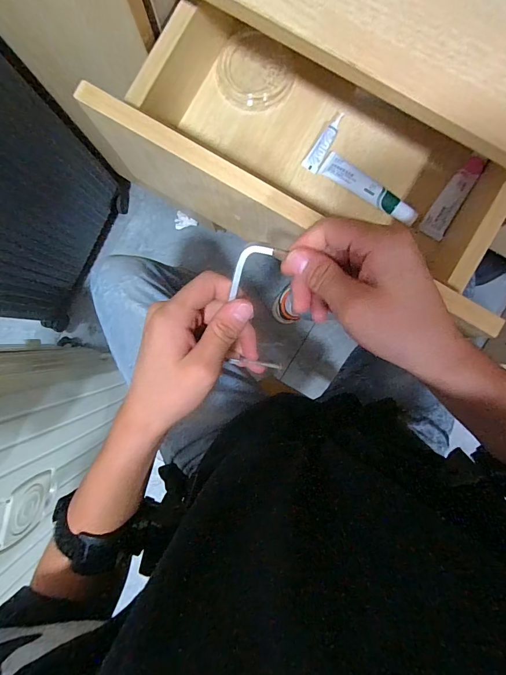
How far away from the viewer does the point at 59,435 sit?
1.973ft

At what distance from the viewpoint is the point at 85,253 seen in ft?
3.081

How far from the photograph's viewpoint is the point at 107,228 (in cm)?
102.5

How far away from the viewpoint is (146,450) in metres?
0.265

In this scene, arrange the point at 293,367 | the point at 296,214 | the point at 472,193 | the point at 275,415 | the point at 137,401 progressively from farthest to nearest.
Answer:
the point at 293,367
the point at 275,415
the point at 472,193
the point at 296,214
the point at 137,401

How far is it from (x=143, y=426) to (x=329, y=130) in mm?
367

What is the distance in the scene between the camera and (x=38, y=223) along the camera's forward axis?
0.766 meters

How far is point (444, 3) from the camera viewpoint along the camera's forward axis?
0.274 metres

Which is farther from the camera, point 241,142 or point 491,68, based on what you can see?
point 241,142

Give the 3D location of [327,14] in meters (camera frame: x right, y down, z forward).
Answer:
(0.056, -0.244, 0.275)

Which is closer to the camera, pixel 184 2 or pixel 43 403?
pixel 184 2

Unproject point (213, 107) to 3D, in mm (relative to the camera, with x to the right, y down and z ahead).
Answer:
(-45, -261, 414)

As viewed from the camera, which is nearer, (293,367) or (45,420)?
(45,420)

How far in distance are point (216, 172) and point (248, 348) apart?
0.145 m

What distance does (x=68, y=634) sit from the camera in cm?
23.2

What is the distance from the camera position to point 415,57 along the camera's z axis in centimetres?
27.4

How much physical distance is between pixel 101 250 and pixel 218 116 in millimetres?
724

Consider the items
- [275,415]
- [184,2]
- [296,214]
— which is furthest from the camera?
[275,415]

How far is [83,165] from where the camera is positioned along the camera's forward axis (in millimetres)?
805

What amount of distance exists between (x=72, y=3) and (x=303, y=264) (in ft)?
2.564

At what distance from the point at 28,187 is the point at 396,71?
2.282 feet

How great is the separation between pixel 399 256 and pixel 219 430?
36.4 centimetres

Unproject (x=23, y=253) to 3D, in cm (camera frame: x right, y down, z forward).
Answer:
(-48.4, -17.8, 76.7)
